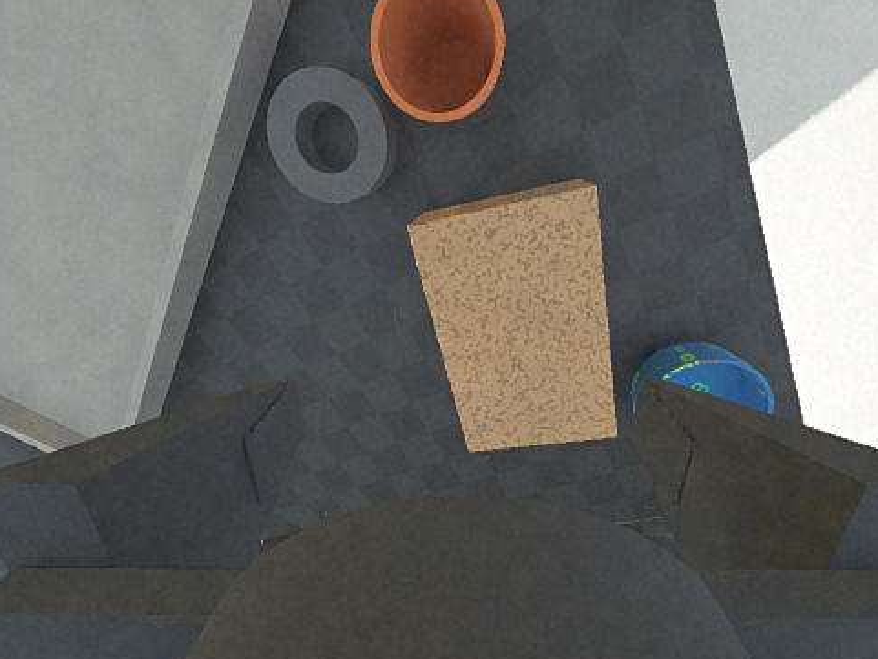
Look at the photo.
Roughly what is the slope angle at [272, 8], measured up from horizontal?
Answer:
90°.
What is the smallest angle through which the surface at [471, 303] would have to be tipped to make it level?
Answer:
0°.
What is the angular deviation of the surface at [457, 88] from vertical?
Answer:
90°.
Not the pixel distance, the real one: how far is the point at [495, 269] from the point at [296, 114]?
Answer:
120 millimetres.
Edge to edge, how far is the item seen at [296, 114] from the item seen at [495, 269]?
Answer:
26 millimetres.
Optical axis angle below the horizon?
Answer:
63°.
